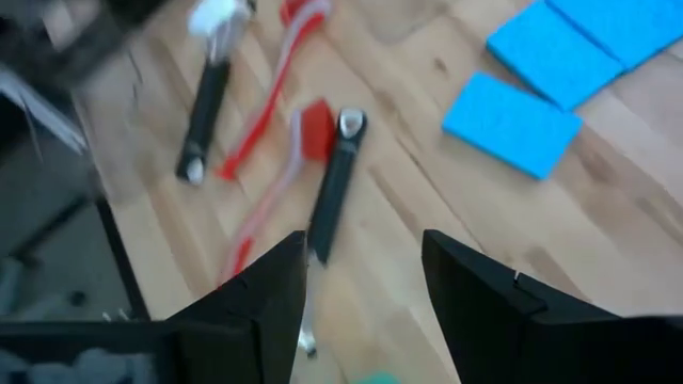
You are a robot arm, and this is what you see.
If you ran np.flipud on the photo, which side would the blue sponge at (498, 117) appear on, right or left?

right

Which side border of the image, left or right, has less space between it and the blue sponge?

right

